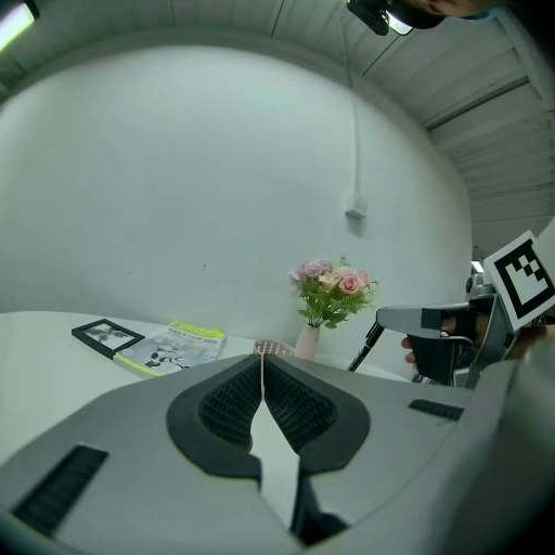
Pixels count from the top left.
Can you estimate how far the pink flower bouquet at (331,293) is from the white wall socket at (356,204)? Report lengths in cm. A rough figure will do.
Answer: 45 centimetres
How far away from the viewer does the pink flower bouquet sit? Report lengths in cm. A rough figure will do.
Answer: 37 centimetres
